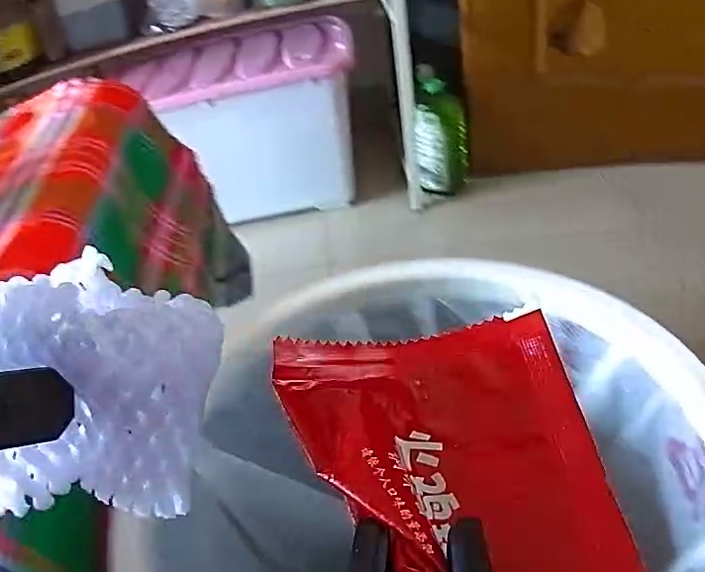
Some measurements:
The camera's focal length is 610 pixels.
Could you estimate how far the surface at (407,498) is from the camera (meters)? Digits only.
Answer:
0.117
Depth to the surface at (357,194), please. In meters, please. Digits only.
Answer:
1.274
Distance, the surface at (563,143) to the surface at (592,327) (meters)? Digits only.
Answer:
1.069
